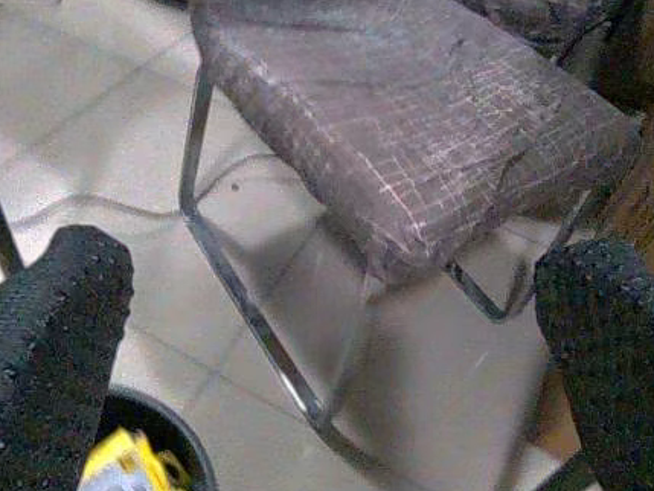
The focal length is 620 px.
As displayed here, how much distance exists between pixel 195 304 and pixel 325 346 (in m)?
0.222

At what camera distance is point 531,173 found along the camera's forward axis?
68.2 centimetres

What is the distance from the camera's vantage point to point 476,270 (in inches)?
45.45

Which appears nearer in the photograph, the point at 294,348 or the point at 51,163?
the point at 294,348

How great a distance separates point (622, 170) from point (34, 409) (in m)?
0.833

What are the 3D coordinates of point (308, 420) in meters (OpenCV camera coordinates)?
(-0.028, 0.253, 0.910)

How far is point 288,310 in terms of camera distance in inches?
40.52

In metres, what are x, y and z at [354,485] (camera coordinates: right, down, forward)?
(0.037, 0.330, 0.868)

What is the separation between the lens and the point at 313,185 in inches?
26.19

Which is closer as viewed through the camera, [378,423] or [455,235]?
[455,235]

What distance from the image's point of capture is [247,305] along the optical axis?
39.89 inches

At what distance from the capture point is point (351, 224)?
2.055 ft

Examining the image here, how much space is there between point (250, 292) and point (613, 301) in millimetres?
971

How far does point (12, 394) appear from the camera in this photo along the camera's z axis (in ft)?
0.209

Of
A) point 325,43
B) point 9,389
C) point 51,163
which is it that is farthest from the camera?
point 51,163

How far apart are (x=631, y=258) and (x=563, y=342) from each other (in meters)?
0.019

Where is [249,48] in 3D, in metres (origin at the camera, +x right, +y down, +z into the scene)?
(-0.098, -0.249, 0.757)

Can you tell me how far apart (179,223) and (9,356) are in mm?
1068

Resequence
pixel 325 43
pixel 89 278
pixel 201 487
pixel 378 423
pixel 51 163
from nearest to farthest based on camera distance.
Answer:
pixel 89 278 → pixel 201 487 → pixel 325 43 → pixel 378 423 → pixel 51 163

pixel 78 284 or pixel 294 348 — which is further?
pixel 294 348

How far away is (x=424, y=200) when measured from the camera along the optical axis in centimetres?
61.9

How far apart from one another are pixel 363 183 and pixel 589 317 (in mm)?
538

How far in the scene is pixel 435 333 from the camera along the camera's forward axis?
1.050 m
